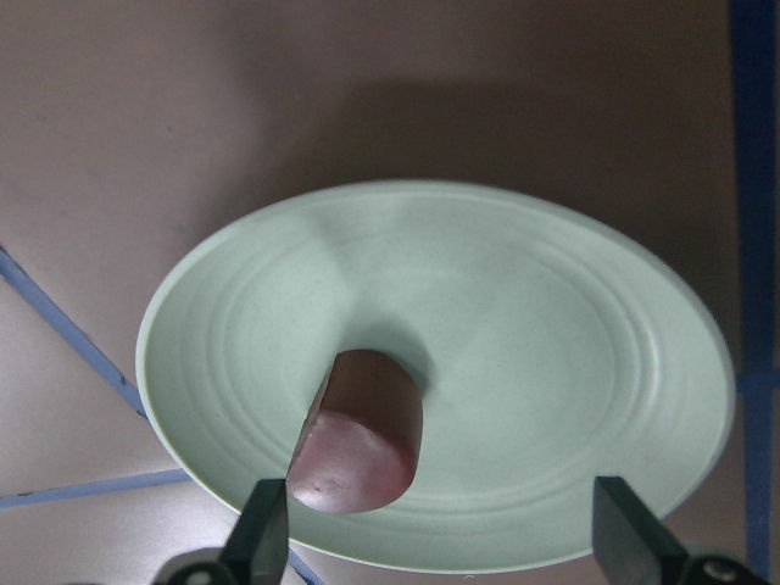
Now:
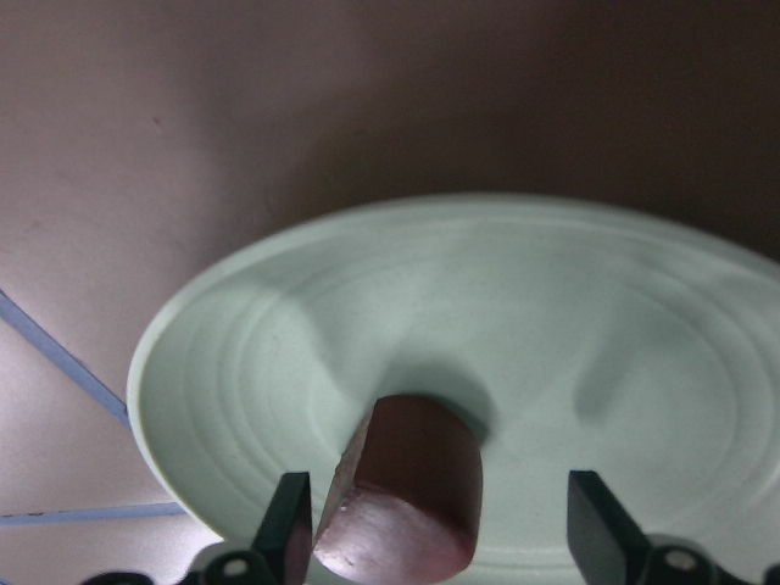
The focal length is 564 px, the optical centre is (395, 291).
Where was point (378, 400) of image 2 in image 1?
[338, 354]
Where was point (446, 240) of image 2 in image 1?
[387, 219]
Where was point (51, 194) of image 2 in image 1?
[78, 187]
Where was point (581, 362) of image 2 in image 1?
[495, 318]
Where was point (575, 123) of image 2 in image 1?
[475, 133]
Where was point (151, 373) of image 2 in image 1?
[157, 328]
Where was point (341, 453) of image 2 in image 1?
[308, 408]
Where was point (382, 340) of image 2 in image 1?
[341, 304]
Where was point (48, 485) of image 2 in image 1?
[41, 461]
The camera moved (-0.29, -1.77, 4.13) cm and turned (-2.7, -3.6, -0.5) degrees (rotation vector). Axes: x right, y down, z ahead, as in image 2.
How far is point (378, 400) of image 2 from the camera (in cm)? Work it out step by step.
Match in image 1: (338, 354)
Lens distortion: small
Corrected for the turn = (338, 354) rotated by (2.7, 3.6, 0.5) degrees = (373, 327)
Disparity in y = 327 − 400 = -73 px
Pixels from centre = 327 − 291 = 36 px
Depth = (focal length × move down − pixels from centre × move ahead) ÷ disparity = (564 × (-1.77) − 36 × 4.13) ÷ (-73) = (-998.28 − 148.68) ÷ (-73) = -1146.96 ÷ (-73) = 15.7 cm
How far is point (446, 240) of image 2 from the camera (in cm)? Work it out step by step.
Match in image 1: (387, 219)
Lens distortion: small
Corrected for the turn = (387, 219) rotated by (2.7, 3.6, 0.5) degrees = (423, 192)
Disparity in y = 192 − 240 = -48 px
Pixels from centre = 192 − 291 = -99 px
Depth = (focal length × move down − pixels from centre × move ahead) ÷ disparity = (564 × (-1.77) − (-99) × 4.13) ÷ (-48) = (-998.28 − (-408.87)) ÷ (-48) = -589.41 ÷ (-48) = 12.3 cm
